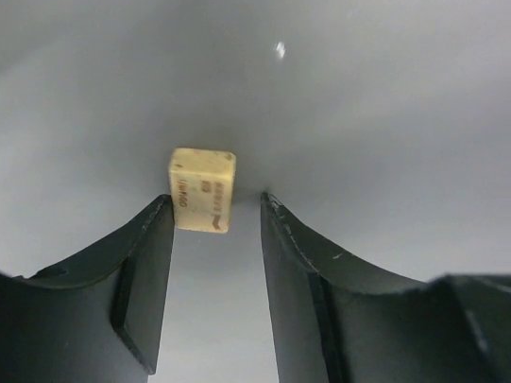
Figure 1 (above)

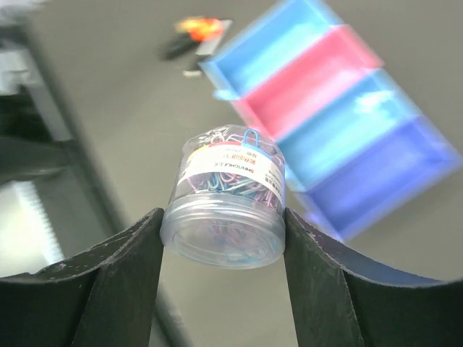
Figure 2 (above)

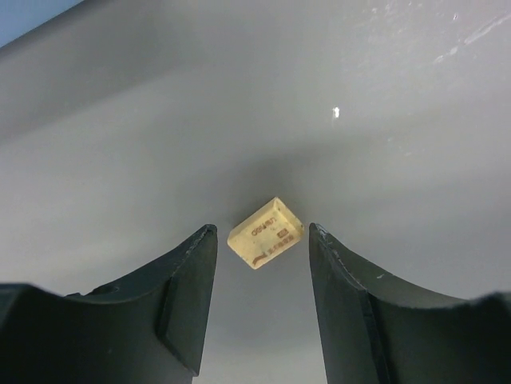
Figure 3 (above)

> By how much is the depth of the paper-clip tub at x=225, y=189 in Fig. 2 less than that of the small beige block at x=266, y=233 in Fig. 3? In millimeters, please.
31 mm
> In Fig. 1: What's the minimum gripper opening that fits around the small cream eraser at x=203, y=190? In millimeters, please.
Approx. 23 mm
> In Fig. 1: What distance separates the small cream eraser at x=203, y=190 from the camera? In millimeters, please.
Approx. 134 mm
